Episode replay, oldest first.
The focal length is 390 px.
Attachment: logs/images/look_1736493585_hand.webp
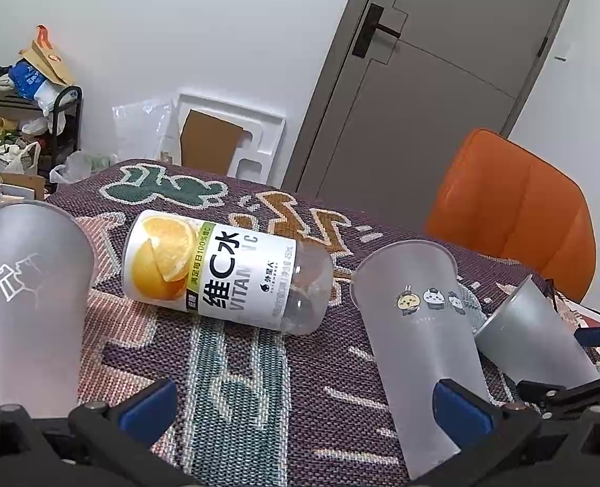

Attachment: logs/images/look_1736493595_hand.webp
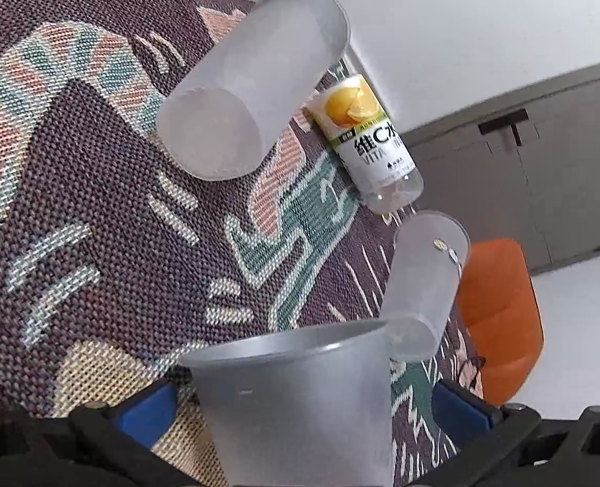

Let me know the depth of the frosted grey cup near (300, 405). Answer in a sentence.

It's 4.3 inches away.

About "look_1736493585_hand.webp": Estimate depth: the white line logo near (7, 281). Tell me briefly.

Somewhere near 5.3 inches.

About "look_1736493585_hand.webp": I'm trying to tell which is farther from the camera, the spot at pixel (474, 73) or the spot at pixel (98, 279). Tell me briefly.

Looks like the spot at pixel (474, 73).

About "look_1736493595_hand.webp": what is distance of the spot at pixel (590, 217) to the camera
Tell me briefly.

56.6 inches, roughly.

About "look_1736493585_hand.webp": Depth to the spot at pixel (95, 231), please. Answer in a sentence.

It's roughly 11.4 inches from the lens.

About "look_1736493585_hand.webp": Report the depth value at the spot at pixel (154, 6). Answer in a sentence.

Its depth is about 50.5 inches.

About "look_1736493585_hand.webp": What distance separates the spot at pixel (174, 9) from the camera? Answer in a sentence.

It's 50.9 inches away.

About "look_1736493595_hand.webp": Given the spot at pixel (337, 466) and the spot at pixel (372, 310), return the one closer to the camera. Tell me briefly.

Going with the spot at pixel (337, 466).

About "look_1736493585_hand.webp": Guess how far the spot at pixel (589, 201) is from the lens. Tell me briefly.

Close to 39.4 inches.

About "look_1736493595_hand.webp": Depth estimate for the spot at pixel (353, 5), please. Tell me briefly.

58.1 inches from the camera.

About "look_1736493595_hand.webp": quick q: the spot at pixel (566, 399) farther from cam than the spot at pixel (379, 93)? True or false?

false

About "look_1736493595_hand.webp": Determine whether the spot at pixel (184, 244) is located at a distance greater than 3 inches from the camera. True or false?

true

